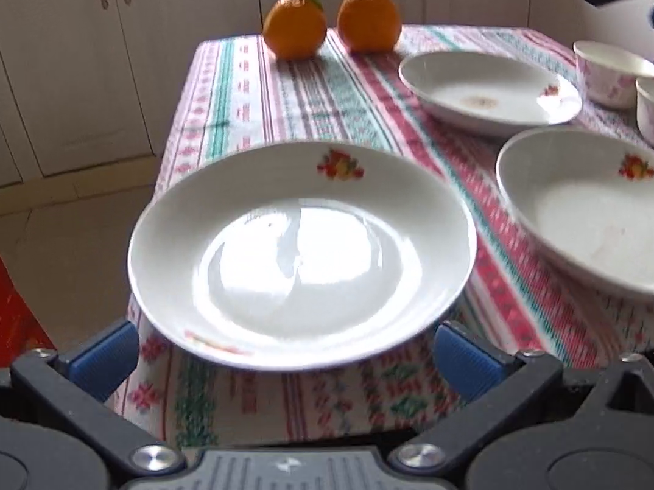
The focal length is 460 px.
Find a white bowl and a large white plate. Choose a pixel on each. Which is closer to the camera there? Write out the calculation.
White bowl: pixel (609, 70), depth: about 37.3 cm
Large white plate: pixel (304, 254), depth: about 26.2 cm
Compare the depths: 26.2 < 37.3
Answer: large white plate
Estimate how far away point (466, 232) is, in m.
0.224
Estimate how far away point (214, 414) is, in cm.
18.5
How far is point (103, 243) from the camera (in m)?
1.199
